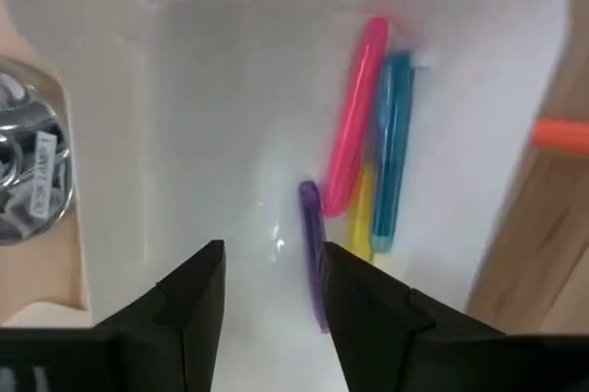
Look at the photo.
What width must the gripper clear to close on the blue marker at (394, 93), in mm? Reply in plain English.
Edge to edge, the blue marker at (394, 93) spans 13 mm.
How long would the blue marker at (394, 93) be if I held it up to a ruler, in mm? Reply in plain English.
Physically, the blue marker at (394, 93) is about 96 mm in length.
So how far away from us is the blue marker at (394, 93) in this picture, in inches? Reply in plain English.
The estimated depth of the blue marker at (394, 93) from the camera is 6.1 in.
